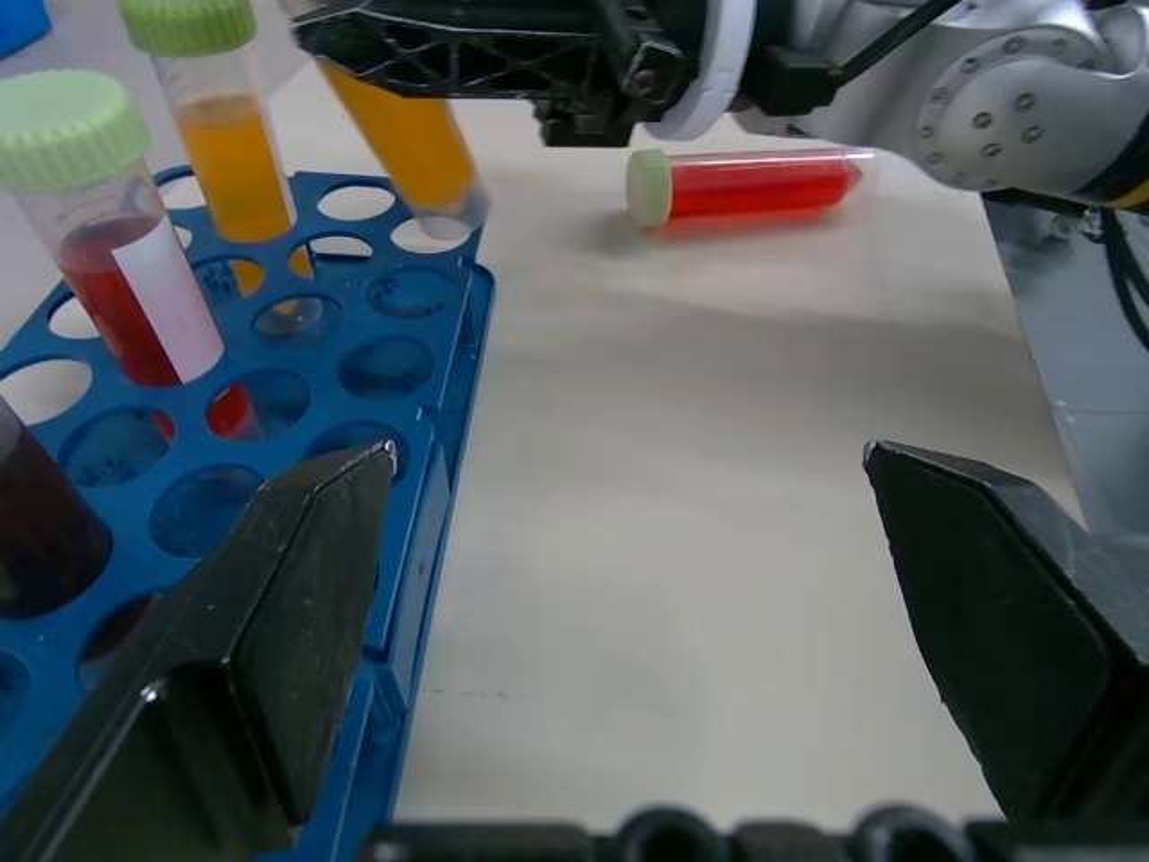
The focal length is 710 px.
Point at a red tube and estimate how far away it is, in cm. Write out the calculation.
Pixel: (754, 185)
Opposite edges: (627, 190), (850, 190)
Size in the image = 850 - 627 = 223 px
True size: about 10.7 cm
Distance from the camera = focal length * true size / size in the image = 710 * 10.7 / 223 = 34.1 cm
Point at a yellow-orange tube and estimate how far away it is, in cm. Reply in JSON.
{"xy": [225, 133], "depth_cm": 21.7}
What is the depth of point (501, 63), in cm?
17.4
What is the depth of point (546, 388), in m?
0.26
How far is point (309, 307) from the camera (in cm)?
22.8
